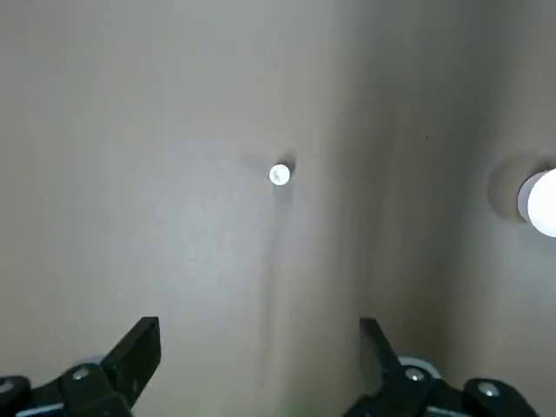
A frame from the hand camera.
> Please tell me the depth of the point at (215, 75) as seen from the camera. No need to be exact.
About 57 centimeters from the camera.
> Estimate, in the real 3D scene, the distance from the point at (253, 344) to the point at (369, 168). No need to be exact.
It's about 40 centimeters.
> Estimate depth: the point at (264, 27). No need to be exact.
Estimated at 56 centimeters.
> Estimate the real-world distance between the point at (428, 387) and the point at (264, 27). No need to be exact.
Around 59 centimeters, point to point.
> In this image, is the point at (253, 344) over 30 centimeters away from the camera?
Yep.
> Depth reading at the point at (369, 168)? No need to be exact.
60 centimeters from the camera.
